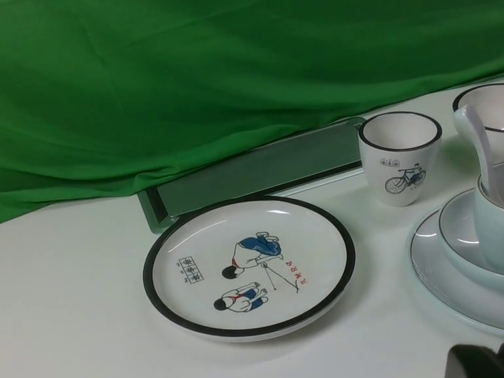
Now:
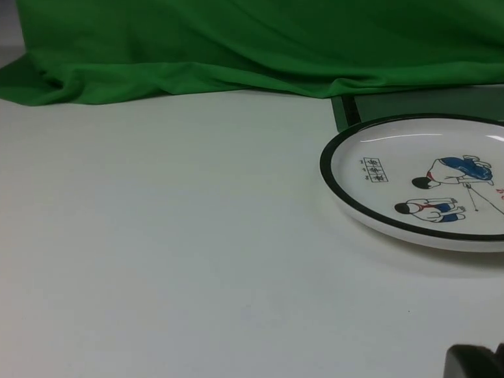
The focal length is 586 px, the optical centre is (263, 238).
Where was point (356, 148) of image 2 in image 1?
[170, 252]
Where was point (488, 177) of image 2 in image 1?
[277, 251]
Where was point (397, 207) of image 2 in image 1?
[215, 304]
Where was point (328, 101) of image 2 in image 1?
[134, 197]
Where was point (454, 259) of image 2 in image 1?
[268, 342]
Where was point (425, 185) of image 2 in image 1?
[233, 274]
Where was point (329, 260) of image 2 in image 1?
[174, 375]
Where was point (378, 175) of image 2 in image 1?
[195, 275]
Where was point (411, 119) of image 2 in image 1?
[208, 211]
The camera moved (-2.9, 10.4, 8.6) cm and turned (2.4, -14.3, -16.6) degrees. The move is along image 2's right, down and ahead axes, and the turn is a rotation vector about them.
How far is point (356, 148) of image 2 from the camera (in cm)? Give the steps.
Match in image 1: (170, 252)
Lens distortion: small
With the camera's turn undone = (170, 252) rotated by (-2.4, 14.3, 16.6) degrees = (311, 270)
Shift in y = 270 - 148 = 122 px
Pixels from centre = 270 - 238 = 32 px
Depth = (focal length · move down - pixels from centre · move ahead) / shift = (586 · 10.4 - 32 · 8.6) / 122 = (6094.4 - 275.2) / 122 = 5819.2 / 122 = 47.7 cm
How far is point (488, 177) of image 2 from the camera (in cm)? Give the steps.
Match in image 1: (277, 251)
Lens distortion: small
With the camera's turn undone = (277, 251) rotated by (-2.4, 14.3, 16.6) degrees = (417, 302)
Shift in y = 302 - 177 = 125 px
Pixels from centre = 302 - 238 = 64 px
Depth = (focal length · move down - pixels from centre · move ahead) / shift = (586 · 10.4 - 64 · 8.6) / 125 = (6094.4 - 550.4) / 125 = 5544 / 125 = 44.4 cm
